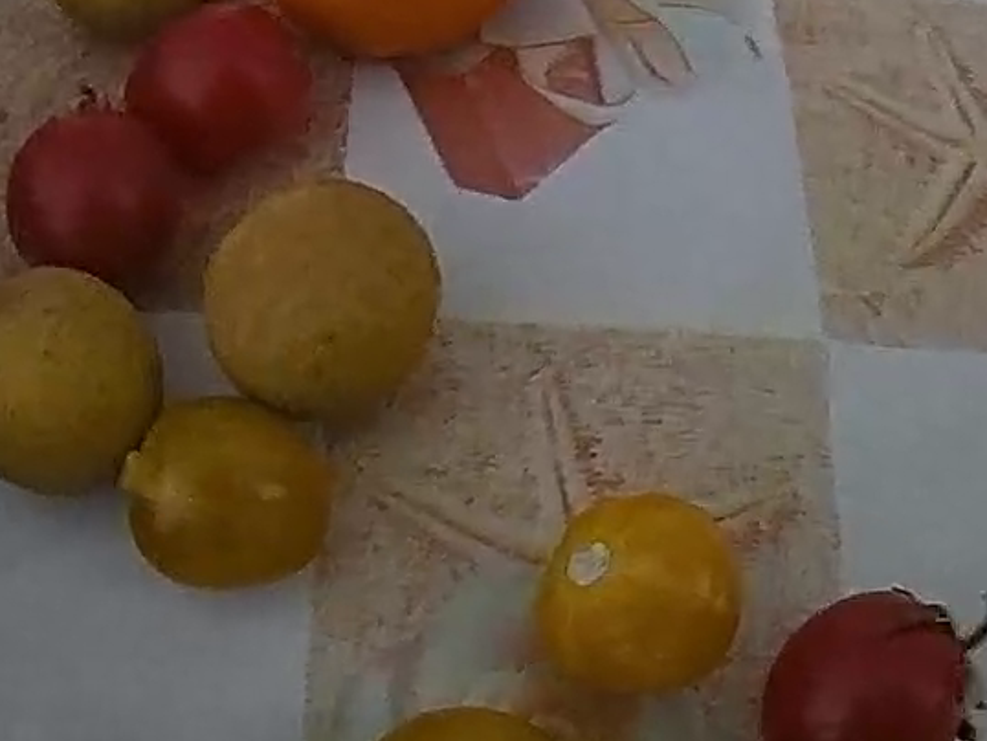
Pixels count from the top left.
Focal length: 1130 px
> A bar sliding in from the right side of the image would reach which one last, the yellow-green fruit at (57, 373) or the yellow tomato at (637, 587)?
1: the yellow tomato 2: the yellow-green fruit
2
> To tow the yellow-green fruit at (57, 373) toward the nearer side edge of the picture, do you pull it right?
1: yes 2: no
2
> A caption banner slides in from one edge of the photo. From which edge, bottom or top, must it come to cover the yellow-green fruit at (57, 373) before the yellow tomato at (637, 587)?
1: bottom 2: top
2
